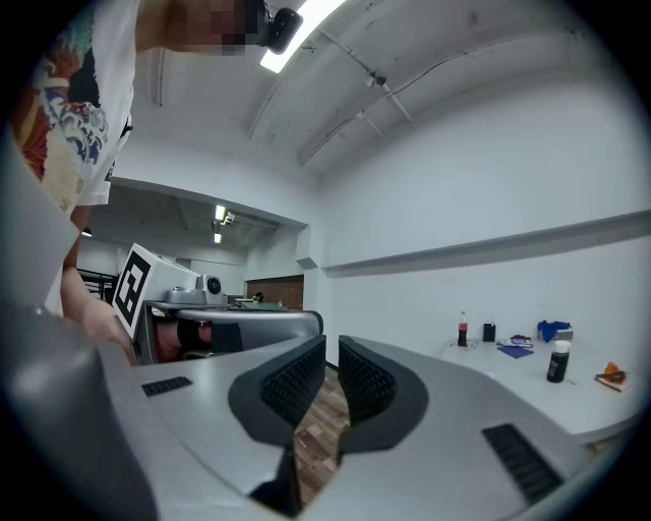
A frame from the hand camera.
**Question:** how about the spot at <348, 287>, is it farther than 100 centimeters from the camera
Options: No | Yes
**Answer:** Yes

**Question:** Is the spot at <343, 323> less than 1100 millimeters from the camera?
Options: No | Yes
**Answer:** No

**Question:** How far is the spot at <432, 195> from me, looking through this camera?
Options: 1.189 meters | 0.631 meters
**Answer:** 1.189 meters

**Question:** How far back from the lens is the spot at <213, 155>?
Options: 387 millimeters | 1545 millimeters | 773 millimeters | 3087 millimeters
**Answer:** 1545 millimeters

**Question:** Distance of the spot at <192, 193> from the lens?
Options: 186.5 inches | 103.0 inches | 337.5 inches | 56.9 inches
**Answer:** 56.9 inches

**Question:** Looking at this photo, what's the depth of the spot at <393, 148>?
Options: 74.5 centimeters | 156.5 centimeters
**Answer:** 156.5 centimeters

